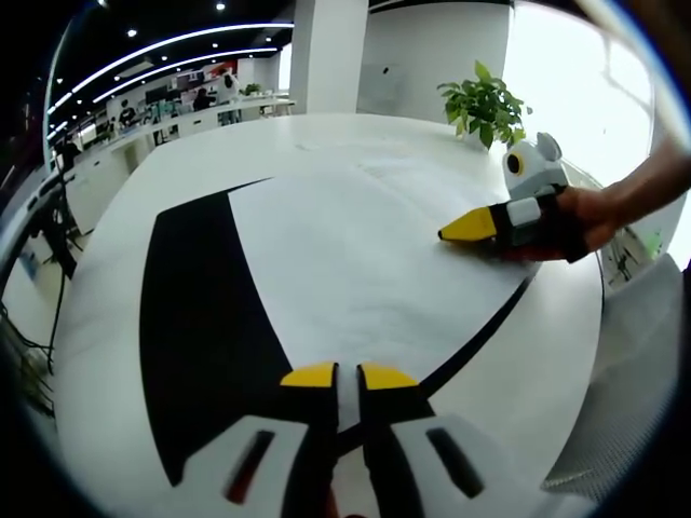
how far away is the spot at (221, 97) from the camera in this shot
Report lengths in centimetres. 278.9
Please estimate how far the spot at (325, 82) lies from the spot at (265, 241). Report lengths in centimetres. 284.7
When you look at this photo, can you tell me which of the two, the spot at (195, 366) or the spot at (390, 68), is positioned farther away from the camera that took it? spot at (390, 68)
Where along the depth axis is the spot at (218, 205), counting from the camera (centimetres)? 24.4
